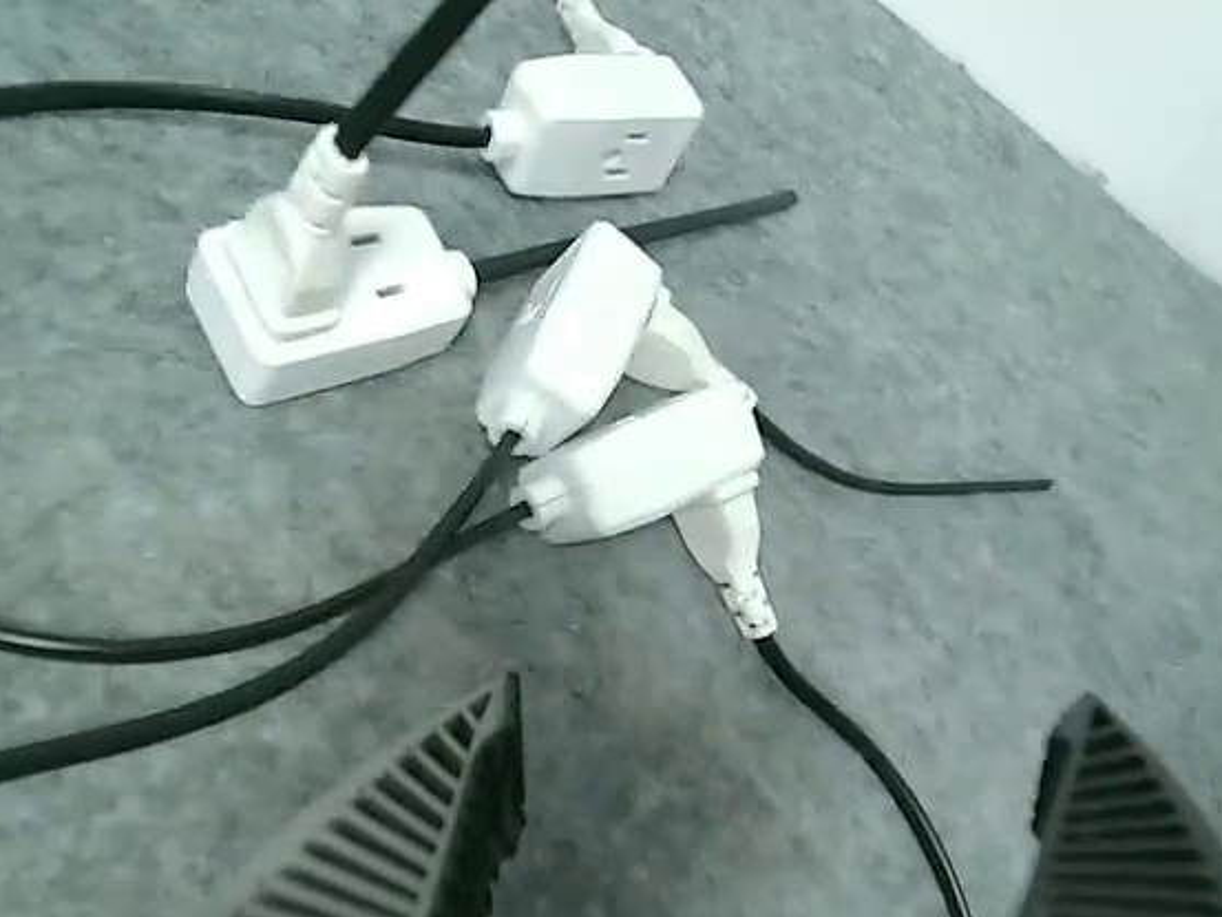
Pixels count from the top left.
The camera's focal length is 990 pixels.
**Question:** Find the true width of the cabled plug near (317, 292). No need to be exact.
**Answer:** roughly 5 cm

